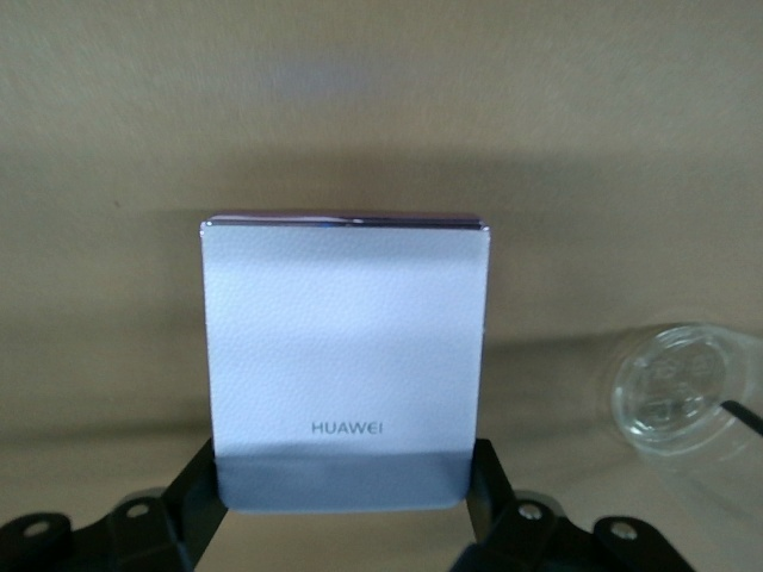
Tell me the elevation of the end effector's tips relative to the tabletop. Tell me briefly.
The tips are 20 millimetres up.

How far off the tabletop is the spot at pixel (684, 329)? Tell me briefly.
Its height is 0 millimetres.

